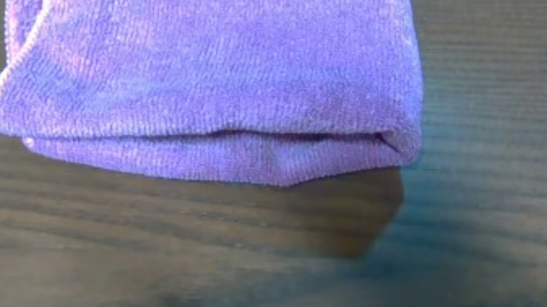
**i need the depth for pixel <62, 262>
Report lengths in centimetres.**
19

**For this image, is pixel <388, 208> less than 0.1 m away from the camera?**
No

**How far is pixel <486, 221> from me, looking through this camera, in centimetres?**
19

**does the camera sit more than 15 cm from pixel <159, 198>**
Yes

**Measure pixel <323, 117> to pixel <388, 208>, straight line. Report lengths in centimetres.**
5

